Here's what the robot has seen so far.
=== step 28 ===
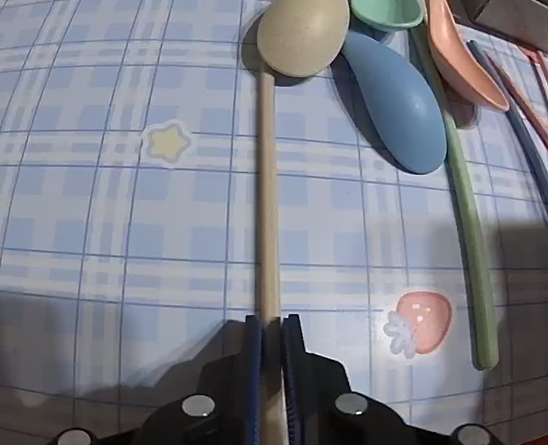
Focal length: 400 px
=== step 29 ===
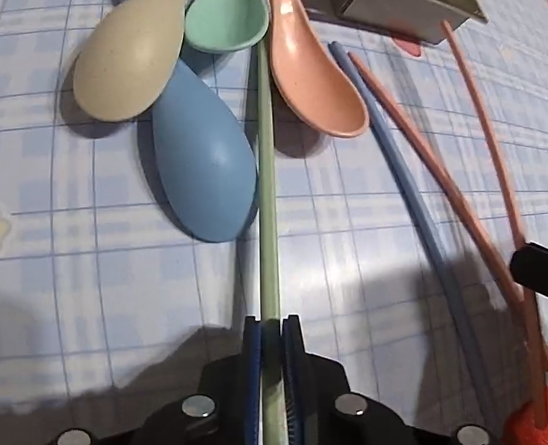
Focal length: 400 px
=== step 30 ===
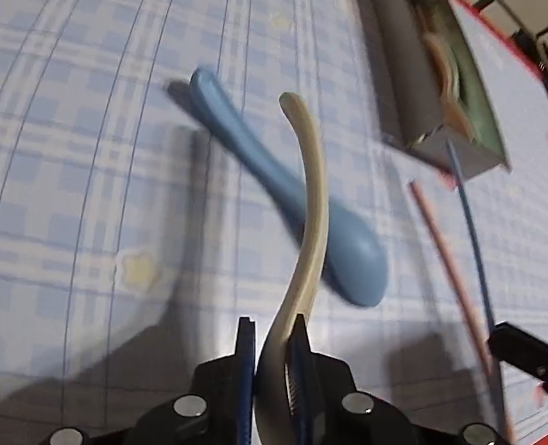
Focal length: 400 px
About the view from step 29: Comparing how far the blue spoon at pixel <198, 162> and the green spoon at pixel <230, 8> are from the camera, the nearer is the blue spoon.
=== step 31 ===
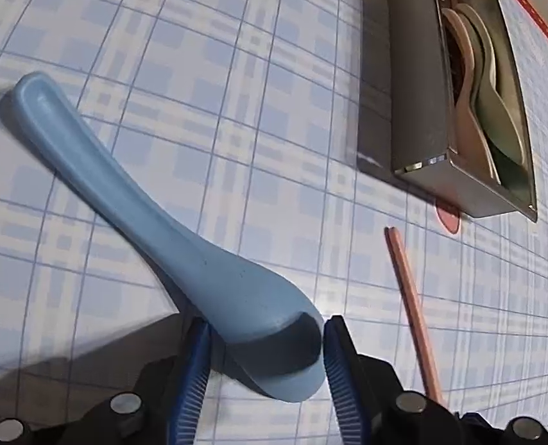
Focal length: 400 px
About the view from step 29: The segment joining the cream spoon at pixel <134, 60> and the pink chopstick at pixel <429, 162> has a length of 15.0 cm.
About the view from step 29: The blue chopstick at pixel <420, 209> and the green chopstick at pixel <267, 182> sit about 8.1 cm from each other.
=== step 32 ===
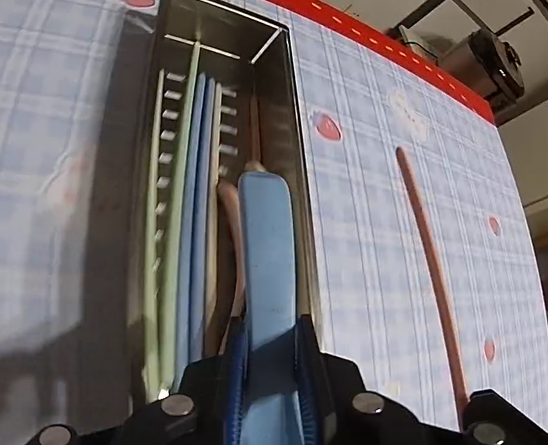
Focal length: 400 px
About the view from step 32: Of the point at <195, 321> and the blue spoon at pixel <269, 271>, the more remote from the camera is the point at <195, 321>.
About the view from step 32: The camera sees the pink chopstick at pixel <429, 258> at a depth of 33.3 cm.
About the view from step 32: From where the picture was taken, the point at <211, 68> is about 26.9 cm away.
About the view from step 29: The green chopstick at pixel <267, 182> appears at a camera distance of 14.8 cm.
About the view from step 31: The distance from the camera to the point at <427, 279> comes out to 19.3 cm.
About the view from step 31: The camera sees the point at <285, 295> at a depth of 12.8 cm.
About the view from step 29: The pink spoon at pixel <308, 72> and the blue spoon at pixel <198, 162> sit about 6.7 cm from each other.
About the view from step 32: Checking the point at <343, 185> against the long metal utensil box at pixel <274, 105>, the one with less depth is the long metal utensil box at pixel <274, 105>.
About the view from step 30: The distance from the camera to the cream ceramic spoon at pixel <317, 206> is 13.9 cm.
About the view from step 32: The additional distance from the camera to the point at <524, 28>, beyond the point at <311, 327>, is 113.4 cm.
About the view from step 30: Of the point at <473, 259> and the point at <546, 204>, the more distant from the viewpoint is the point at <546, 204>.
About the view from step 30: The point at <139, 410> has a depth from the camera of 13.0 cm.
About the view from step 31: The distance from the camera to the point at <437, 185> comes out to 19.0 cm.
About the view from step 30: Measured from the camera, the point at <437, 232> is 25.4 cm away.
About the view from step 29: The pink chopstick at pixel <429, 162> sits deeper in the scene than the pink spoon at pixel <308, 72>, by 3.1 cm.
